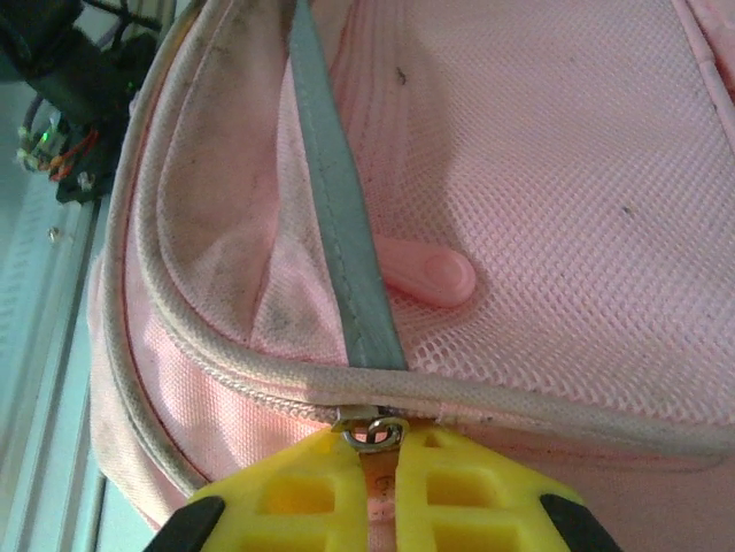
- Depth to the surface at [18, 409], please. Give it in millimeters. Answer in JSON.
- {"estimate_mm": 293}
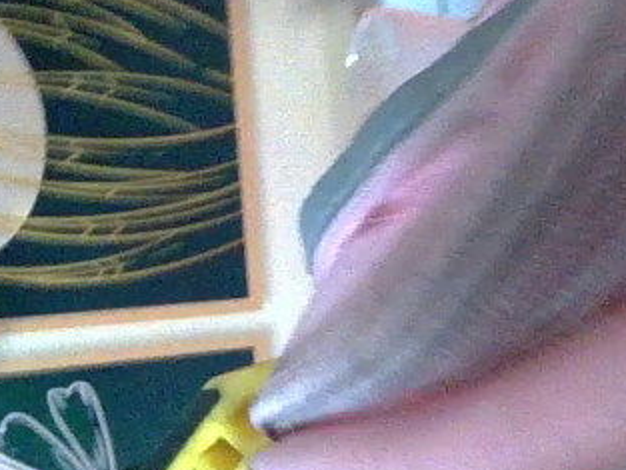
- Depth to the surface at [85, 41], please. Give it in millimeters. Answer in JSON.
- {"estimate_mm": 680}
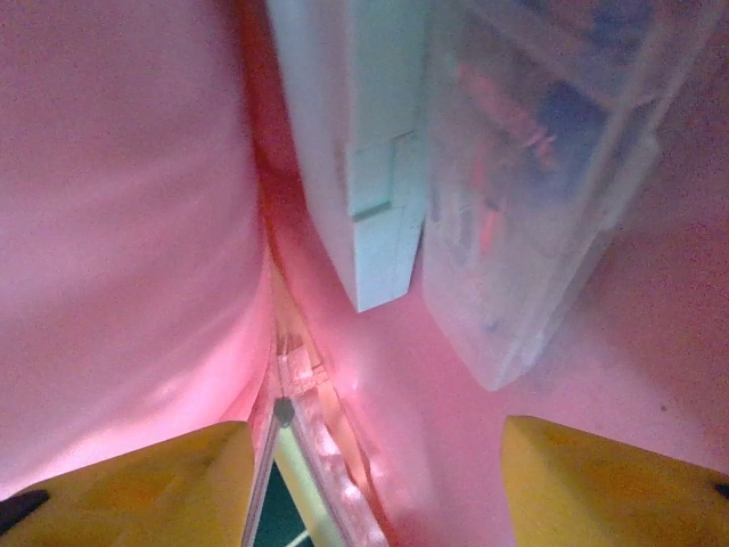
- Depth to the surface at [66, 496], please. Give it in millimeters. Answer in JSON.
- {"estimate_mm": 64}
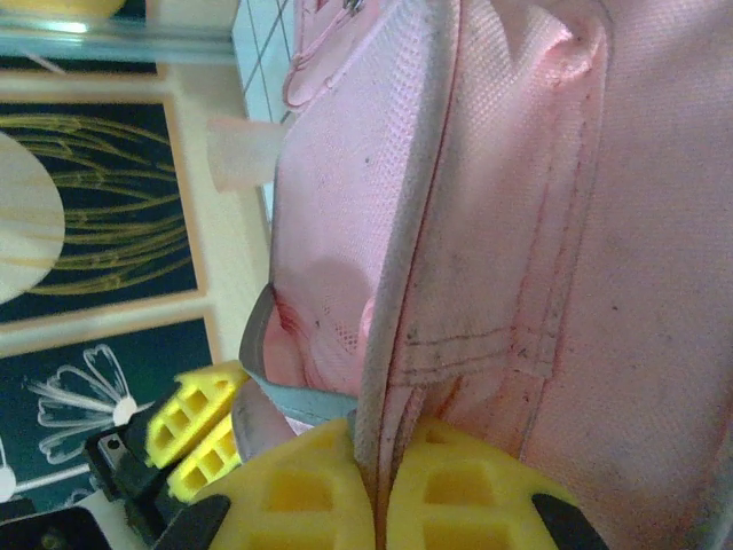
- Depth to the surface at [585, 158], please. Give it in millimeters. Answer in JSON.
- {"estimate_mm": 92}
